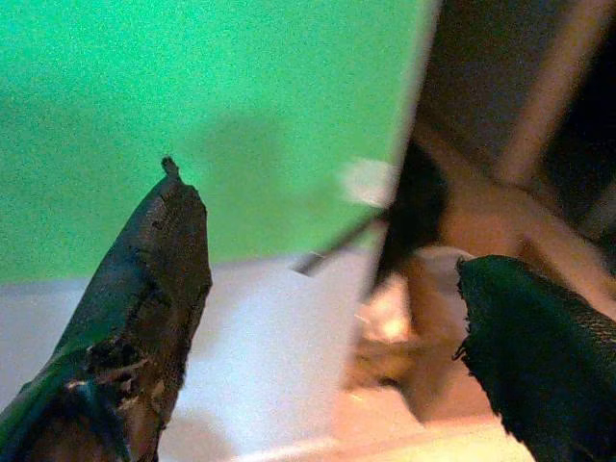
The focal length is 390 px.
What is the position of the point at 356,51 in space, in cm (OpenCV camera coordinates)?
(3.3, -12.2, 26.7)

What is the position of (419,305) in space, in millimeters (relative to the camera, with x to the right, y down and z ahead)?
(232, 163, 810)

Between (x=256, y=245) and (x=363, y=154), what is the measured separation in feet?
0.415

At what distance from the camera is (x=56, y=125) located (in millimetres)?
256

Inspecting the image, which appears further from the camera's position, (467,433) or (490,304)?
(467,433)

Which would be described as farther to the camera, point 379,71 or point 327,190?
point 327,190

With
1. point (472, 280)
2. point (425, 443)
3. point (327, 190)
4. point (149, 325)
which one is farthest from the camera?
point (425, 443)

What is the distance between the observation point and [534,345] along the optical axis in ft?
0.238

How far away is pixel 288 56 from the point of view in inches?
10.19

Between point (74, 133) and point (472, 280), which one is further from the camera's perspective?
point (74, 133)

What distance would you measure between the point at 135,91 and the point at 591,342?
270 mm

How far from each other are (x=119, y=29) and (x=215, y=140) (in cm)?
8.9

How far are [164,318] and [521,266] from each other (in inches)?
2.75

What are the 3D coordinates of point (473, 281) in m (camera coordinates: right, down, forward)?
(0.037, 0.012, 0.088)

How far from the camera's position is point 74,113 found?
0.830 feet

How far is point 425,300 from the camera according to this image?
0.794 metres

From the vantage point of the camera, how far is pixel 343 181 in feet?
1.088

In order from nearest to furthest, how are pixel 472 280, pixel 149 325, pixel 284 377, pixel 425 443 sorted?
pixel 149 325, pixel 472 280, pixel 284 377, pixel 425 443

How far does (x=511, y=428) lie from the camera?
81 millimetres

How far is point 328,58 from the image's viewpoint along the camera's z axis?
26.6 cm

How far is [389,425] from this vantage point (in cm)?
81.5

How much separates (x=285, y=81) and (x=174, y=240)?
8.66 inches

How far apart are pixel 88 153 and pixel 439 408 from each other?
78.6cm
